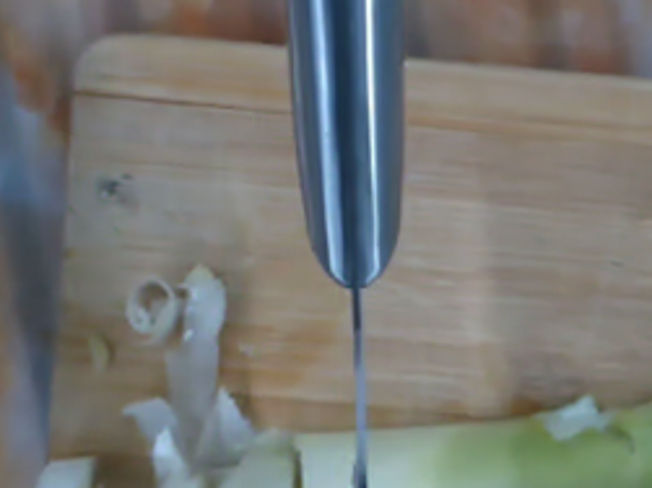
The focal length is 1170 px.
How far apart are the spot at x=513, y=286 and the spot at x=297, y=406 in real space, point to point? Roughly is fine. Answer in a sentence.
Taking depth into account, the spot at x=513, y=286 and the spot at x=297, y=406 are 7 centimetres apart.
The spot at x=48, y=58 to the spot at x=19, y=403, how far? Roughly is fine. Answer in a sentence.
Measured point to point, the spot at x=48, y=58 and the spot at x=19, y=403 are 10 centimetres apart.
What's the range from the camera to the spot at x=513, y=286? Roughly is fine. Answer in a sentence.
The spot at x=513, y=286 appears at a camera distance of 33 centimetres.
